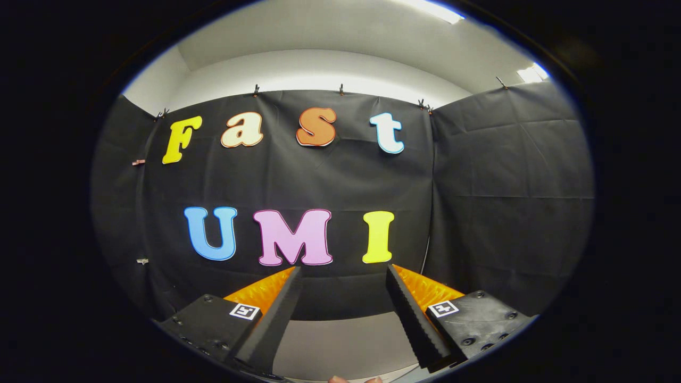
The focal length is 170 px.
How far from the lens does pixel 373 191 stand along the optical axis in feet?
2.727

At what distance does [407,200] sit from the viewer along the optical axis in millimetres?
861

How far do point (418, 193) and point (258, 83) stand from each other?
1.241 meters

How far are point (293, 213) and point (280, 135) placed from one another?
1.429ft

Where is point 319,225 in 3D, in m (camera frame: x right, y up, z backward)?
(-0.115, -0.141, -0.773)

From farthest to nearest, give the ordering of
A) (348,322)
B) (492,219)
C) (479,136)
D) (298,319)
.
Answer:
1. (298,319)
2. (479,136)
3. (492,219)
4. (348,322)

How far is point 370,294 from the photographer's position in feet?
2.601

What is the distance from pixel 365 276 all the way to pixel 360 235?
25.2cm

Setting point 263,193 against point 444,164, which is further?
point 444,164

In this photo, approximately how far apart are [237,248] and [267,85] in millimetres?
1069

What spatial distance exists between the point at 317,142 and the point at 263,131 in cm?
28.5

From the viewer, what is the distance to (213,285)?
0.610 m

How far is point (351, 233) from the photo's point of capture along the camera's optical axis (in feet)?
2.618

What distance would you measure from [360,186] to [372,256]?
39.6 centimetres

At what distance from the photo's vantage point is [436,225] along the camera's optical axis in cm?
84.8

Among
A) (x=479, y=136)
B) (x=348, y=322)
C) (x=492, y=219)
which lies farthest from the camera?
(x=479, y=136)

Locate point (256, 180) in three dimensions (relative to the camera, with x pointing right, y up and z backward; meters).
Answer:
(-0.404, 0.097, -0.725)

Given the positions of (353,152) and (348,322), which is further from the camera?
(353,152)

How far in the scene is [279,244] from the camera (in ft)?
2.392

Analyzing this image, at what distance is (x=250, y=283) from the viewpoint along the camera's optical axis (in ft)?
2.202

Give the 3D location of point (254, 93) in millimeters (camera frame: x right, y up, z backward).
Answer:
(-523, 699, -730)

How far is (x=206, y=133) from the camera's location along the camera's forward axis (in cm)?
66.4
